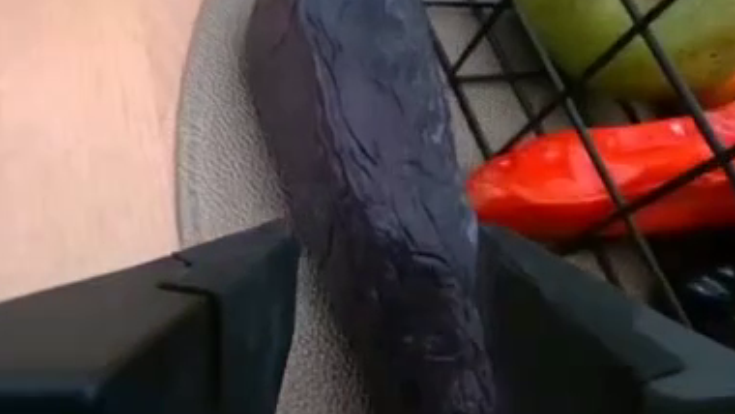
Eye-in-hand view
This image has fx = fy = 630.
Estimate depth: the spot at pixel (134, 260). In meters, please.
About 0.125 meters.
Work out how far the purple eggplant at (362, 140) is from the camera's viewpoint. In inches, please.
About 5.1 inches.
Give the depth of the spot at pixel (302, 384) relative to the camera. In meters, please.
About 0.131 meters.
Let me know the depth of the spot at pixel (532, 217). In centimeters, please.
About 15.4 centimeters.
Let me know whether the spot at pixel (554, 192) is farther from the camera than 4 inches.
Yes.
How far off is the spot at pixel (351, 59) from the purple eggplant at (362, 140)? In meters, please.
About 0.019 meters.
